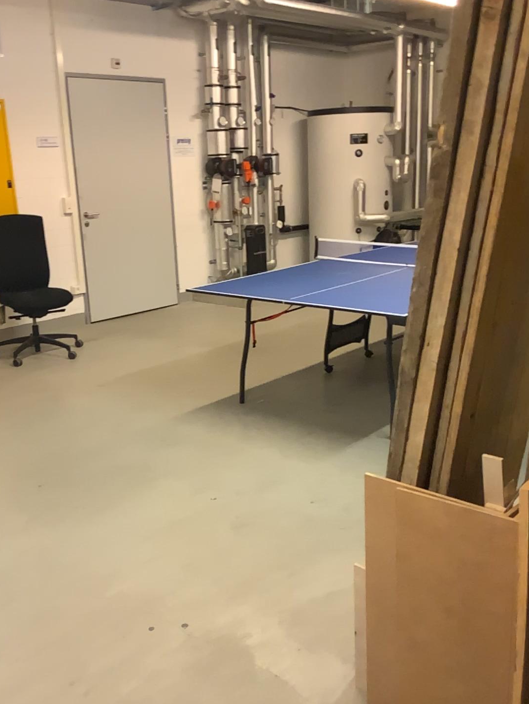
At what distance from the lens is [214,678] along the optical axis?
92.0 inches

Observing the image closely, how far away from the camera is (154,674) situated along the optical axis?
2.37 metres

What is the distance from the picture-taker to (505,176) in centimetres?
180

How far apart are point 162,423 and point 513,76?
10.6ft

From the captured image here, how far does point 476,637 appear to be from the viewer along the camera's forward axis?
74.8 inches

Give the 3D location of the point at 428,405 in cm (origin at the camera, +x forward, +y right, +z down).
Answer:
(202, 42, 14)

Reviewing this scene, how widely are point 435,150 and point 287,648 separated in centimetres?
158

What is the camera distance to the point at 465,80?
1.74m

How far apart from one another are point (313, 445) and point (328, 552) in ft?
3.78

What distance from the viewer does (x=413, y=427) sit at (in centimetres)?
206

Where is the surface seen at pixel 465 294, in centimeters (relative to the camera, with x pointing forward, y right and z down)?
(190, 49, -14)

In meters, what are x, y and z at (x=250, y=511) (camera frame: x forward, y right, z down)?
(3.42, -0.06, 0.70)

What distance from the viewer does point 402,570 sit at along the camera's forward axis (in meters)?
2.05

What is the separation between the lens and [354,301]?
4.30 m

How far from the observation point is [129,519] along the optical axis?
3.39 m

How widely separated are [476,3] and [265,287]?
308 centimetres

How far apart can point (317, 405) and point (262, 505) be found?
1.42 meters
